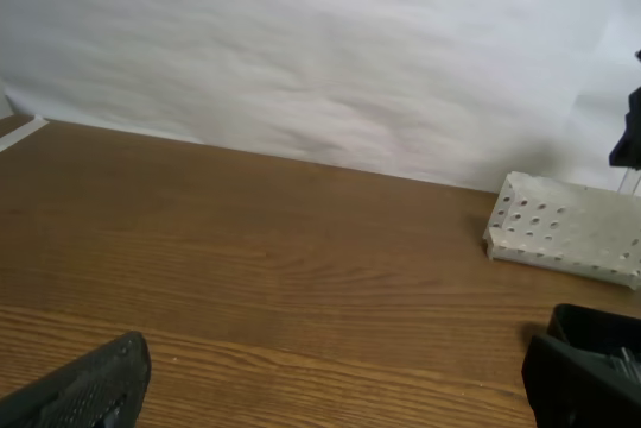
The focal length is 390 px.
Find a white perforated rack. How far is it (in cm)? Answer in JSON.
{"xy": [583, 231], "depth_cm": 45.0}
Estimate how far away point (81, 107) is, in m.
0.604
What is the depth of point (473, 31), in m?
0.518
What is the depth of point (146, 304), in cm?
32.8
